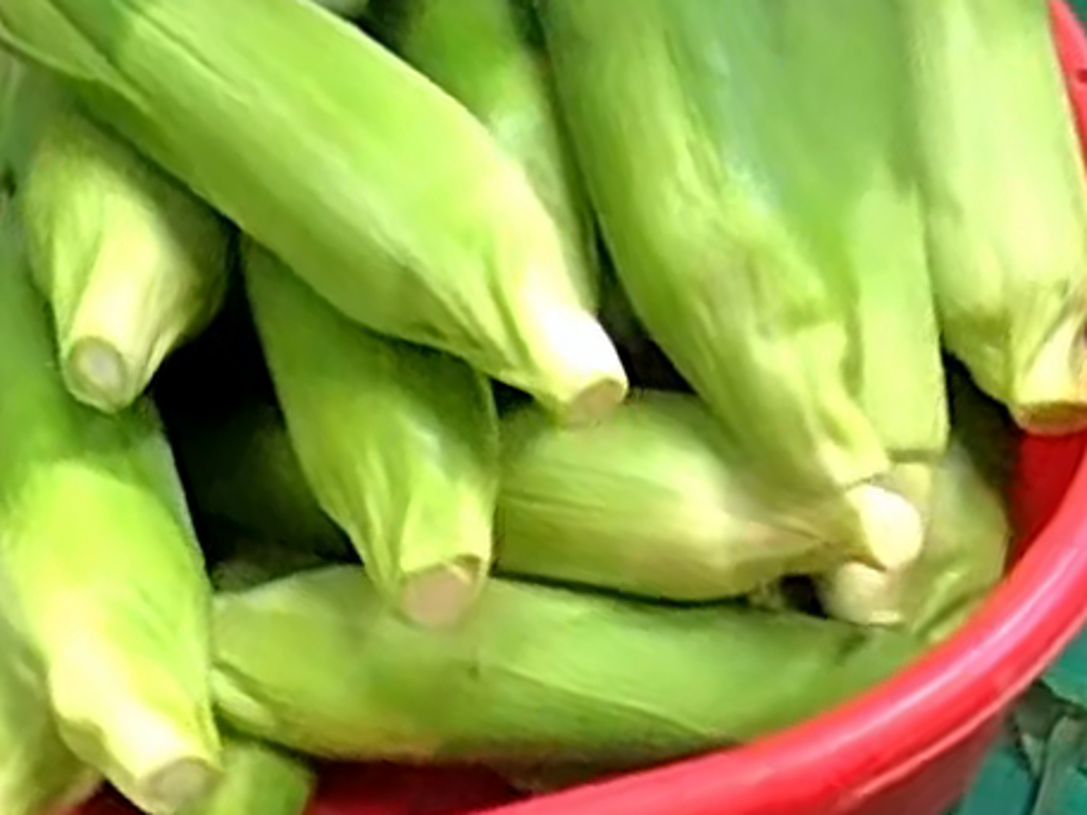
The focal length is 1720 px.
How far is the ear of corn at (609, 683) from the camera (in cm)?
48.7
